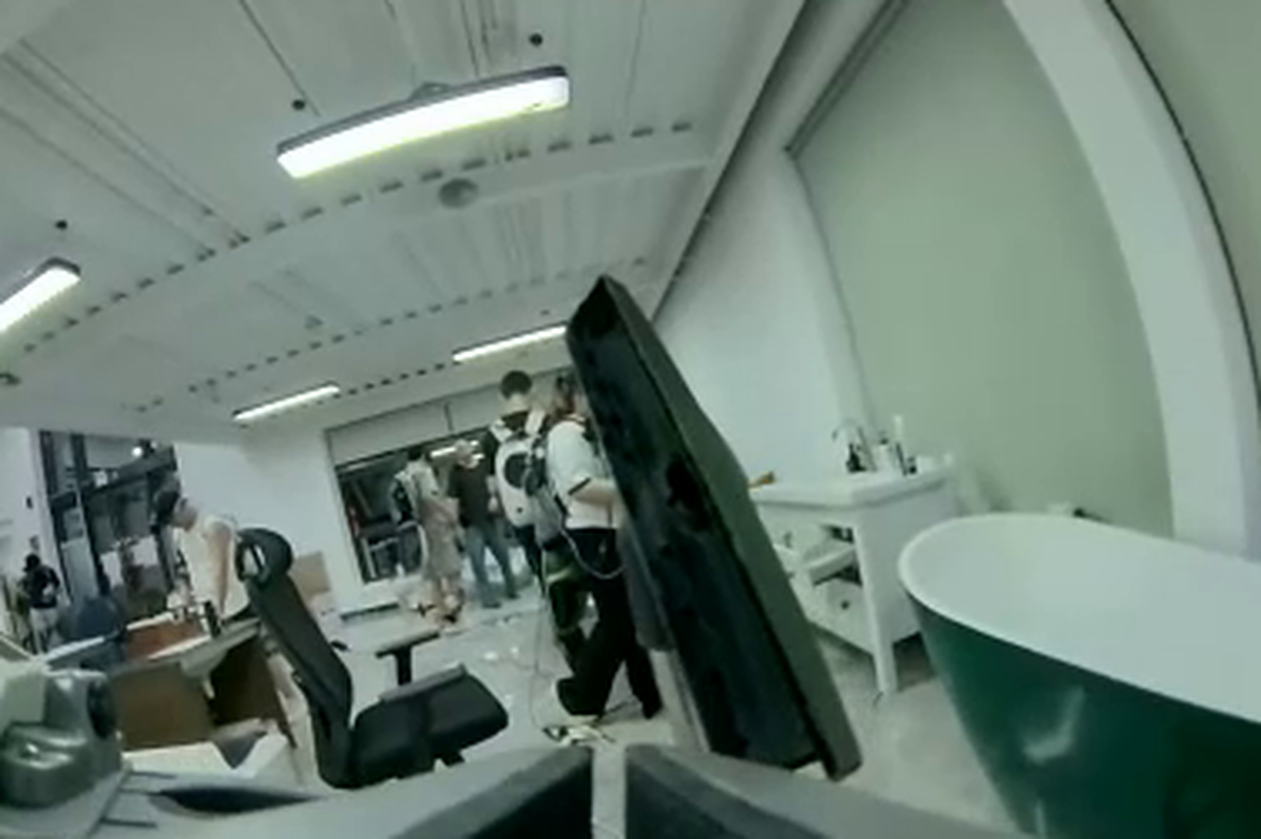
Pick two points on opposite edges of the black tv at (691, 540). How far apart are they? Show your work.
True size ≈ 5.9 cm
Edges: (627, 569), (753, 514)
Apparent size = √((753 - 627)² + (569 - 514)²) = 137 px
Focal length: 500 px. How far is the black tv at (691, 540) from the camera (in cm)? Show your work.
Depth = focal length × true size / apparent size = 500 × 5.9 / 137 = 21.5 cm
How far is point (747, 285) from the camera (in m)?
3.119
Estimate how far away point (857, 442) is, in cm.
219.3
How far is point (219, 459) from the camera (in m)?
3.965
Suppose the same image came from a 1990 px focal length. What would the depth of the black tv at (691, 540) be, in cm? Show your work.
Depth = focal length × true size / apparent size = 1990 × 5.9 / 137 = 85.7 cm
